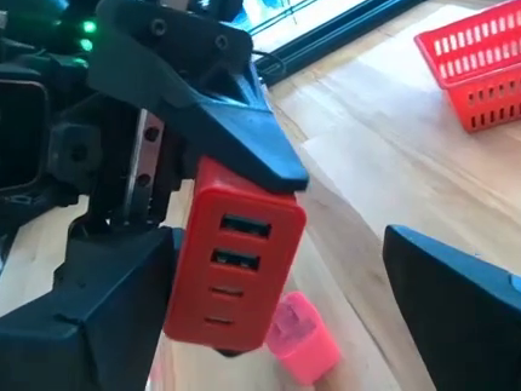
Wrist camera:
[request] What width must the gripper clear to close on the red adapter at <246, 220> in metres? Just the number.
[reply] 0.027
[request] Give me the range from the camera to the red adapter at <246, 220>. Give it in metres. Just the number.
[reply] 0.092
